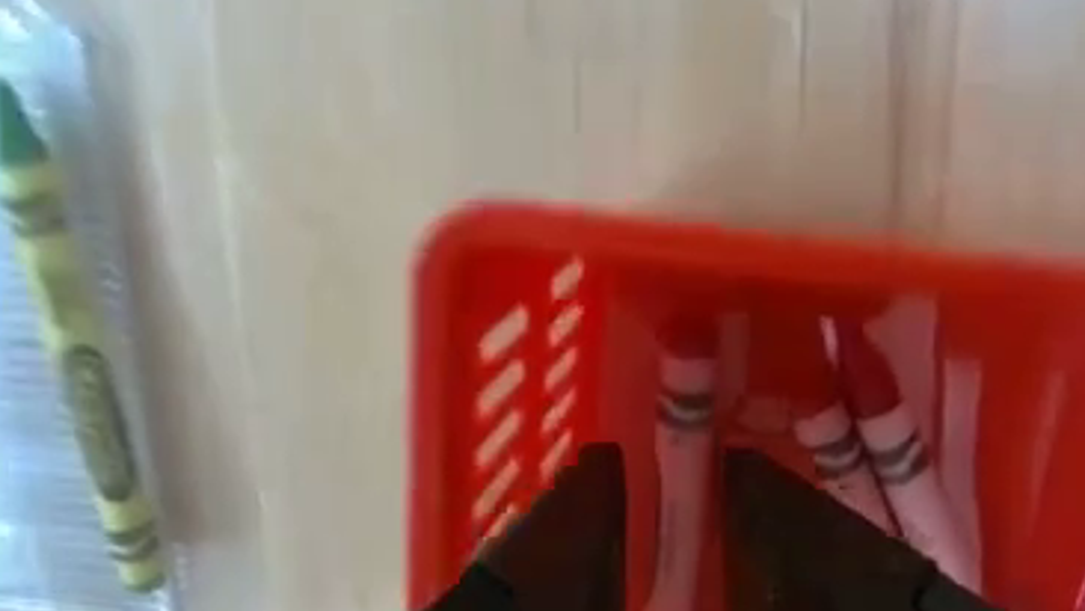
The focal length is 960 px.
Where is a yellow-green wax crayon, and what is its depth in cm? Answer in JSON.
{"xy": [22, 152], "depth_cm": 15.4}
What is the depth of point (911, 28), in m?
0.14
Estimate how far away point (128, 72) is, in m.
0.15
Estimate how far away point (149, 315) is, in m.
0.17
